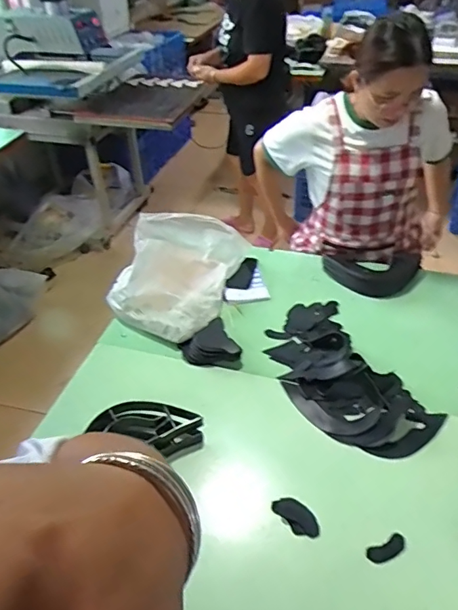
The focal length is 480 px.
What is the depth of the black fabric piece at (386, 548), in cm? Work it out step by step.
Edge pixels: (368, 560), (405, 540)
Actual size: about 7.0 cm
Size in the image = sqrt((405 - 368)^2 + (560 - 540)^2) = 42 px
Depth = focal length * actual size / size in the image = 480 * 7.0 / 42 = 80.0 cm
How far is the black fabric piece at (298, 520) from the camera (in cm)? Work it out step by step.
Edge pixels: (279, 499), (316, 538)
Actual size: about 9.5 cm
Size in the image = sqrt((316 - 279)^2 + (538 - 499)^2) = 54 px
Depth = focal length * actual size / size in the image = 480 * 9.5 / 54 = 84.4 cm
